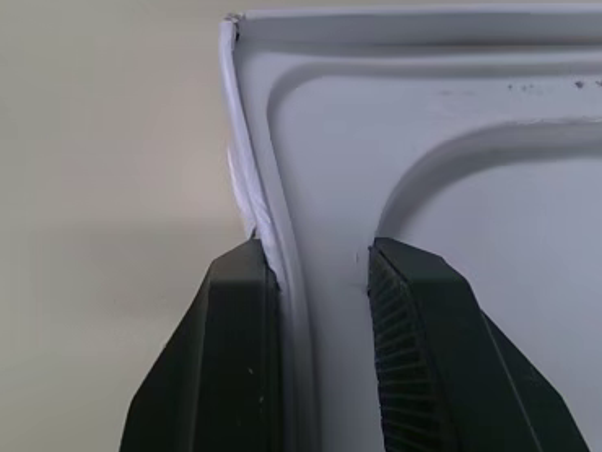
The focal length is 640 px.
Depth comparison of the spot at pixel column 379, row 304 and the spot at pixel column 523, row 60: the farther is the spot at pixel column 523, row 60.
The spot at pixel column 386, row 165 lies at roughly 4.3 in from the camera.
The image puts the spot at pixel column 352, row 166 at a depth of 4.2 in.
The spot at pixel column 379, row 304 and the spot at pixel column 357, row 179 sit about 1.2 in from each other.
